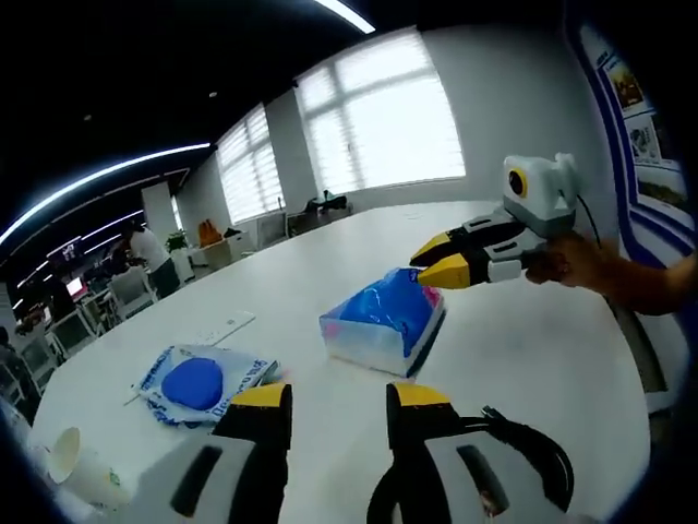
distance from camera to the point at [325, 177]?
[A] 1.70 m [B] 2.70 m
B

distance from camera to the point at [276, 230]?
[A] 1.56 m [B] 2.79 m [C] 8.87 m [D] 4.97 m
B

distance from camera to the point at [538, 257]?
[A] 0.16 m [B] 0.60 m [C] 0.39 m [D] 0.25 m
A

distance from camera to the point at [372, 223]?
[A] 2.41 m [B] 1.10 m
B

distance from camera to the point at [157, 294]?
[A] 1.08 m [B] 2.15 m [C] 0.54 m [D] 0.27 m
B

